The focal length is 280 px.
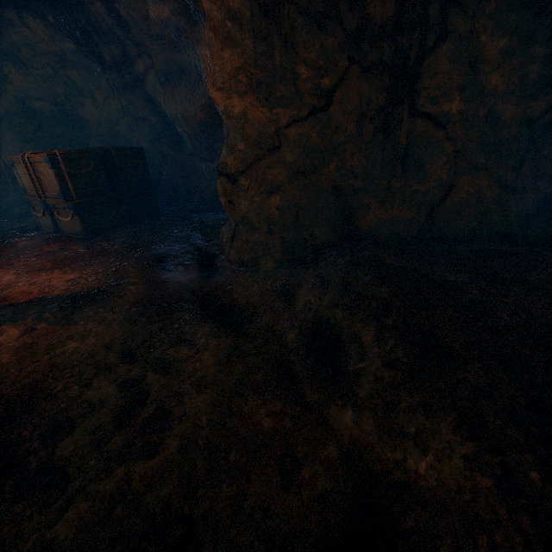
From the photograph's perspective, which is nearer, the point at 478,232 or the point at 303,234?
the point at 303,234

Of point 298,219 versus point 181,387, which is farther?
point 298,219

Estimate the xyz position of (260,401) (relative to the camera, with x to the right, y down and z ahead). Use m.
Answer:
(-0.12, 0.91, 2.01)

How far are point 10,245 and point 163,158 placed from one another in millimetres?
5251

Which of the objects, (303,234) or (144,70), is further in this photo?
(144,70)

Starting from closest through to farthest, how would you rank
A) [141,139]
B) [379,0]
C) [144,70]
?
[379,0] → [144,70] → [141,139]

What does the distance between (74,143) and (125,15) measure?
16.5 feet

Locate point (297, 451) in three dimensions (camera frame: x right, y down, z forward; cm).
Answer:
(13, 106, 167)

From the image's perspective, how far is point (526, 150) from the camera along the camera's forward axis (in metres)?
5.42

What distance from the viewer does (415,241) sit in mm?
4473

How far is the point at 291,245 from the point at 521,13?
4752mm

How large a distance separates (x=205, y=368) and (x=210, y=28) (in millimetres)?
4087

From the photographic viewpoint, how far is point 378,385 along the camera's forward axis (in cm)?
185

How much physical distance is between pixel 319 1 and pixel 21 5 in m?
8.56

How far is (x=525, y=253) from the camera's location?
3.58m

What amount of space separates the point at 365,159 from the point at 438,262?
6.28 feet

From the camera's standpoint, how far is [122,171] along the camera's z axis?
21.0 ft

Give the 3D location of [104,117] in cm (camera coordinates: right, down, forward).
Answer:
(-595, -550, 959)

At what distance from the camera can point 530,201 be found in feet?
17.6

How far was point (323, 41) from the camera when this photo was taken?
11.4 feet

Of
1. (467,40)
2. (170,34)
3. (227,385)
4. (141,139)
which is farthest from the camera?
(141,139)

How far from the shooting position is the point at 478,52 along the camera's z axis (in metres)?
4.23

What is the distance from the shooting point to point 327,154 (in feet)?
13.3
